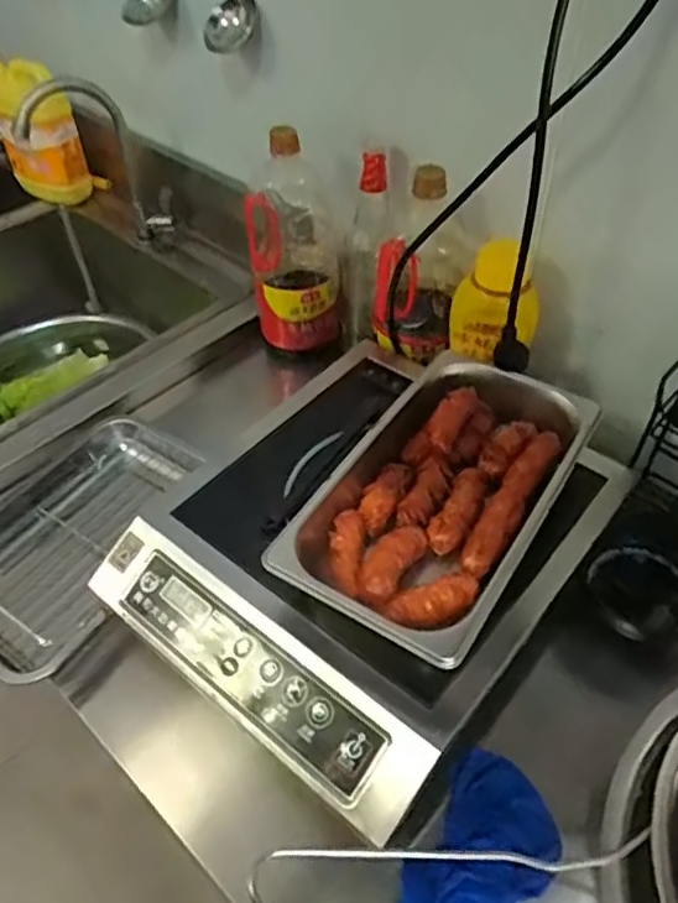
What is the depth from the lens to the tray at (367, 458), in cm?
64.8
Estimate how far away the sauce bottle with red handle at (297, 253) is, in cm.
92.4
